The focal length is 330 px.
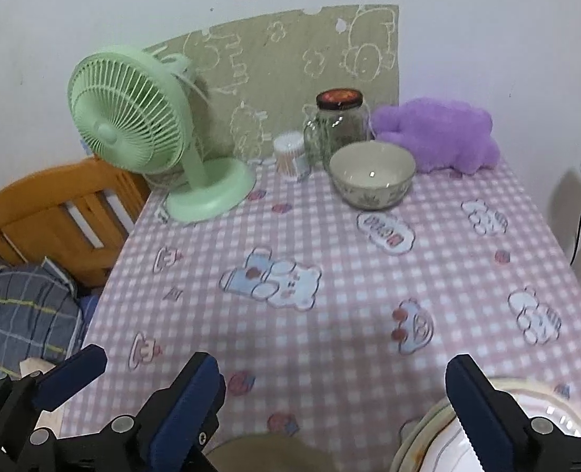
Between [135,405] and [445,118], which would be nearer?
[135,405]

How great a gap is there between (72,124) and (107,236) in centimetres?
33.6

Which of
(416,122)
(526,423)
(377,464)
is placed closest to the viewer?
(526,423)

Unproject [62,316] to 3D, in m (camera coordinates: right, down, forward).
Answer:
(-0.696, 0.213, 0.778)

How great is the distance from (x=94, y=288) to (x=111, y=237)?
1.004 feet

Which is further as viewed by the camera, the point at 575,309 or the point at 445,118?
the point at 445,118

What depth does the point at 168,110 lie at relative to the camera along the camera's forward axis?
1.212ft

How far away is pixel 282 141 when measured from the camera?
532 mm

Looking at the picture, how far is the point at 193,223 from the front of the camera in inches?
21.20

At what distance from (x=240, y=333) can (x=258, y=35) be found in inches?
18.58

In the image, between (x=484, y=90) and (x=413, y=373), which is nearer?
(x=413, y=373)

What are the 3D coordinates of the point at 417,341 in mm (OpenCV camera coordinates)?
(136, 113, 317)

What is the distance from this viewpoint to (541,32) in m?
0.38

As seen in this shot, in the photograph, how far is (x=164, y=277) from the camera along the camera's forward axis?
18.18 inches

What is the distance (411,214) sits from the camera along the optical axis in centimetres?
45.7

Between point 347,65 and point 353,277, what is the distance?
0.37 metres

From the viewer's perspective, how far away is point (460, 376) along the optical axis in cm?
9.1

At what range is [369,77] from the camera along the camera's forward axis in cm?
51.8

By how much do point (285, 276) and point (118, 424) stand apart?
35.1 centimetres

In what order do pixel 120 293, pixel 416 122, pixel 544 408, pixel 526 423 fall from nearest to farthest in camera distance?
pixel 526 423
pixel 544 408
pixel 120 293
pixel 416 122

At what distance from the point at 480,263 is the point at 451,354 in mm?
141

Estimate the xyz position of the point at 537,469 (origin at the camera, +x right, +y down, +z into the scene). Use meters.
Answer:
(0.054, 0.051, 0.042)

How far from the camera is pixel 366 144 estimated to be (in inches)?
19.27
